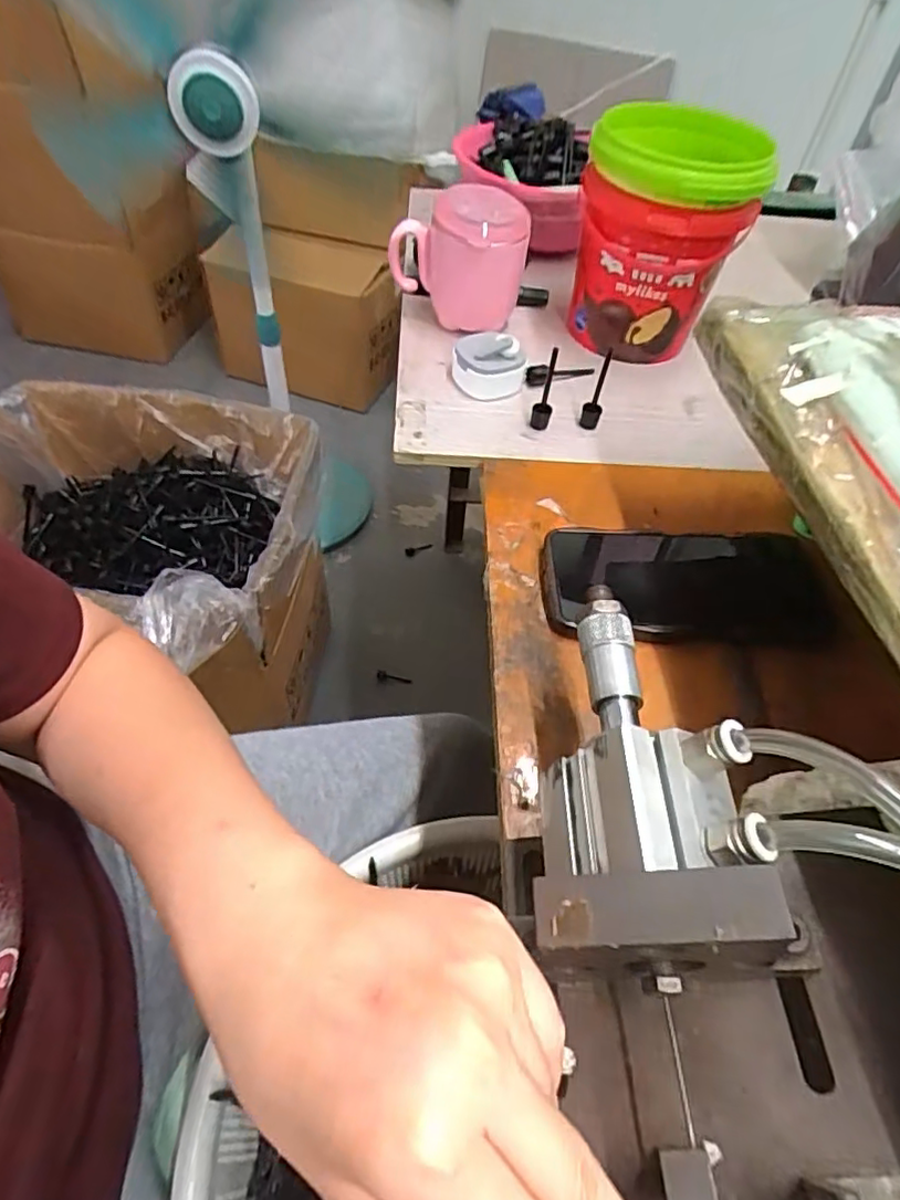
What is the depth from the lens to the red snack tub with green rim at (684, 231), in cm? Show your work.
Opposite edges: (665, 102), (665, 362)
Actual size parallel to the image plane ≈ 21.5 cm
Size in the image = 362 - 102 = 260 px
Focal length ≈ 640 px
Depth = focal length × actual size / size in the image = 640 × 21.5 / 260 = 52.9 cm
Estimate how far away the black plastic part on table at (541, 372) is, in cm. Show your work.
Opposite edges: (524, 378), (594, 368)
Actual size parallel to the image plane ≈ 5.7 cm
Size in the image = √((594 - 524)² + (378 - 368)²) = 71 px
Depth = focal length × actual size / size in the image = 640 × 5.7 / 71 = 51.4 cm
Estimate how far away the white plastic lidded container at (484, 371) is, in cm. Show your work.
Opposite edges: (450, 367), (526, 366)
Actual size parallel to the image plane ≈ 6.0 cm
Size in the image = √((526 - 450)² + (367 - 366)²) = 76 px
Depth = focal length × actual size / size in the image = 640 × 6.0 / 76 = 50.5 cm
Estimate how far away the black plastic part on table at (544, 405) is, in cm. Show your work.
Opposite edges: (557, 347), (536, 431)
Actual size parallel to the image plane ≈ 6.3 cm
Size in the image = √((557 - 536)² + (431 - 347)²) = 87 px
Depth = focal length × actual size / size in the image = 640 × 6.3 / 87 = 46.3 cm
